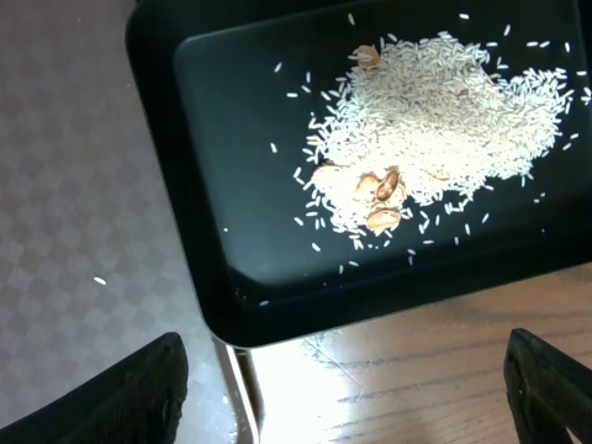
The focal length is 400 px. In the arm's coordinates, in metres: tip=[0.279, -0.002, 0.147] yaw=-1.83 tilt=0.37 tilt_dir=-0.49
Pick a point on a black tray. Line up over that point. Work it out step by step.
Black tray: at (209, 47)
Spot straight below the gripper: (317, 259)
Error right in the image ≈ -0.063 m
Error up in the image ≈ 0.126 m
Image right, in the arm's axes = (cos(yaw), sin(yaw)) = (cos(-1.83), sin(-1.83)) = (-0.256, -0.967)
Image up, in the arm's axes = (-sin(yaw), cos(yaw)) = (0.967, -0.256)
Move = error right · image right + error up · image up = -0.063 · (-0.256, -0.967) + 0.126 · (0.967, -0.256) = (0.138, 0.029) m
New position = tip + move = (0.279, -0.002) + (0.138, 0.029) = (0.417, 0.027) m
Length of the move = √(0.138² + 0.029²) = 0.141 m
Lined up already (within 0.02 m)? 0.141 ≥ 0.02, so no
